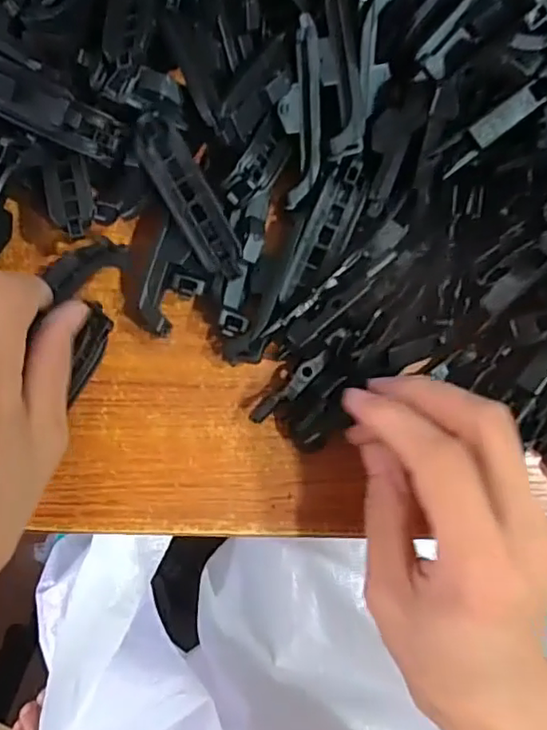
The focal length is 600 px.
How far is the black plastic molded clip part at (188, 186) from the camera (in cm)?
24.6
